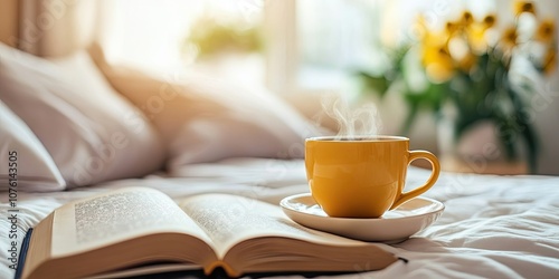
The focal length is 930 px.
* **the spot at pixel x=359, y=191 distance from lens:** 85.2 cm.
* **the spot at pixel x=318, y=172 z distance from camera:** 87.5 cm.
* **farther of the white saucer and the spot at pixel x=2, y=190:** The spot at pixel x=2, y=190.
* **the yellow ceramic mug camera distance:** 85.1 cm.
* **viewer distance to the spot at pixel x=324, y=164:** 86.7 cm.
* **3D distance between the spot at pixel x=324, y=164 and the white saucer near x=366, y=227:** 7.9 cm.
